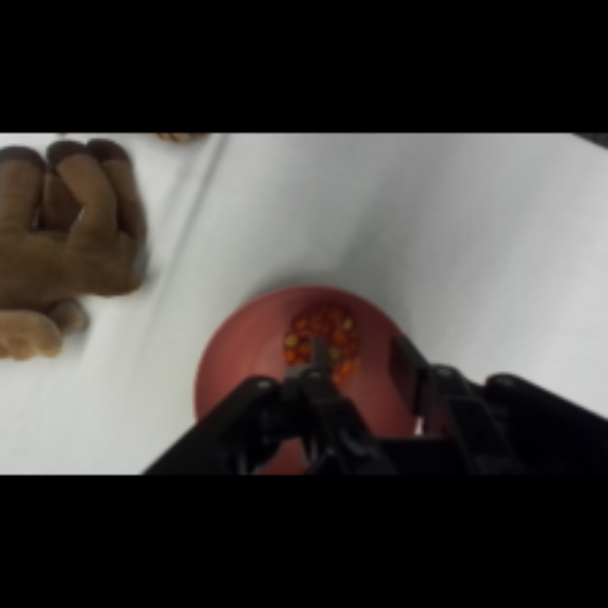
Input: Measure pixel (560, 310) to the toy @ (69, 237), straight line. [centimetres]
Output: 42.2
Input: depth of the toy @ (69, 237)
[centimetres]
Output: 23.8
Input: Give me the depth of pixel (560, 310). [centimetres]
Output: 31.0
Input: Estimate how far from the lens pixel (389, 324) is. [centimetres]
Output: 24.5
